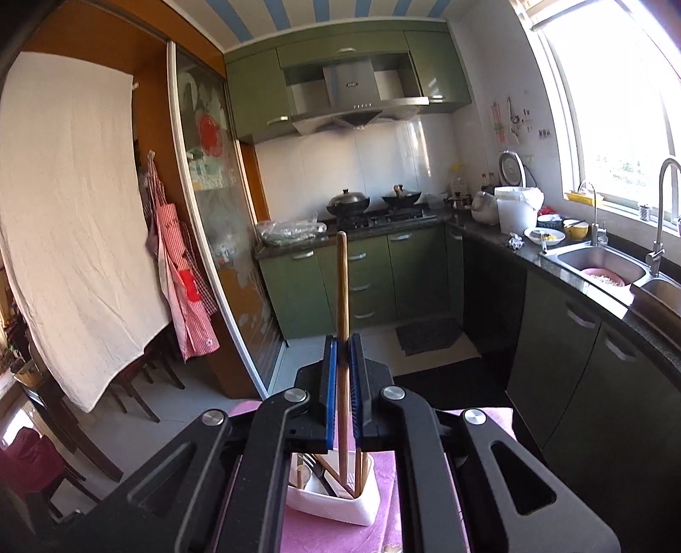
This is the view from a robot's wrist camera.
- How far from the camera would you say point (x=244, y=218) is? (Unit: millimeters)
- roughly 1713 millimeters
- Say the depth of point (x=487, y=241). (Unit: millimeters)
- roughly 1084 millimeters
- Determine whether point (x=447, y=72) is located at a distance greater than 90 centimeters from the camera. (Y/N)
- Y
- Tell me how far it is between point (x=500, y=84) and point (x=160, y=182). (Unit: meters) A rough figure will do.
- roughly 2.13 meters
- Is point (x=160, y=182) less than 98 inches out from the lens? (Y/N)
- Y
